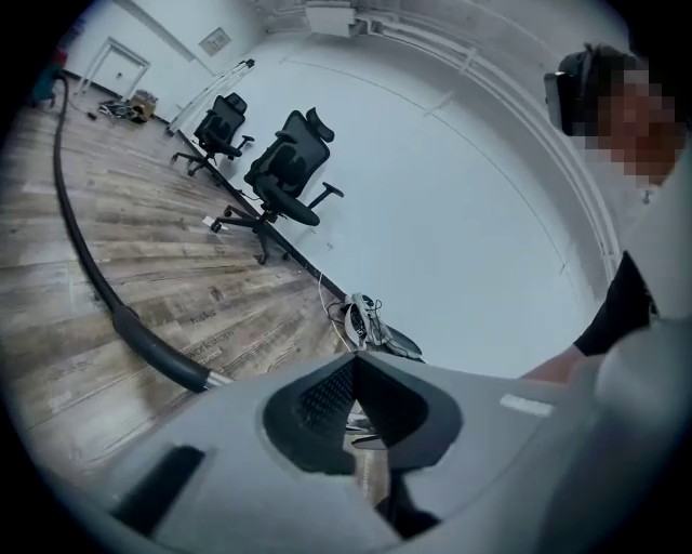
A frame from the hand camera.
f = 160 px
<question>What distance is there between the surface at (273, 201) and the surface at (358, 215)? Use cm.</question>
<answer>roughly 78.9 centimeters</answer>
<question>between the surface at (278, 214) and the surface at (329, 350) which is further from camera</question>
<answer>It would be the surface at (278, 214).</answer>
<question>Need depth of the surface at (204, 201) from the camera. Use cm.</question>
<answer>I'd estimate 98.3 centimeters.</answer>
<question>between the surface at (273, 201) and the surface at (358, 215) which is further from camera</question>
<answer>I'd go with the surface at (358, 215).</answer>
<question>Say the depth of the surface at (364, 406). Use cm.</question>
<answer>The surface at (364, 406) sits about 9.0 centimeters away.</answer>
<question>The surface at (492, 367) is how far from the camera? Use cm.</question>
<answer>Close to 142.1 centimeters.</answer>
